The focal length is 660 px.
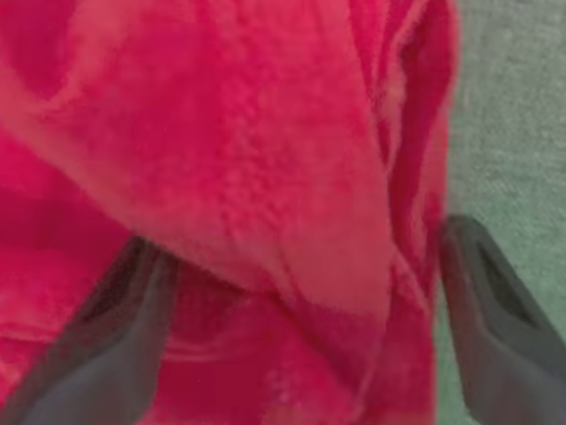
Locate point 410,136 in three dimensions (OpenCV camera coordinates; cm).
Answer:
(1.8, -1.1, 9.3)

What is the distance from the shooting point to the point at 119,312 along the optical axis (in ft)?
0.28

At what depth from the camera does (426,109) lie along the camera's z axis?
0.09 m

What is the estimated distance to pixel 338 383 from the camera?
0.10 m

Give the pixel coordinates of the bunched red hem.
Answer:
(275, 79)

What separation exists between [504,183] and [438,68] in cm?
2.5

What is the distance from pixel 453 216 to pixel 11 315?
69 millimetres

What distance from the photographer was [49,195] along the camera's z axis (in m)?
0.10

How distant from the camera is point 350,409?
0.331 ft

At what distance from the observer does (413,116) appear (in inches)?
3.64

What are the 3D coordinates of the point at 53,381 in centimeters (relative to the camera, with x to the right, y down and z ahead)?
(-2.5, 1.8, 7.4)

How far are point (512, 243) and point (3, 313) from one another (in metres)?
0.08

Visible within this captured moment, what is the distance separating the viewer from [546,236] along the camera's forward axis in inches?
4.14

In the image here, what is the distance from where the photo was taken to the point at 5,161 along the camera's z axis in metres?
0.10
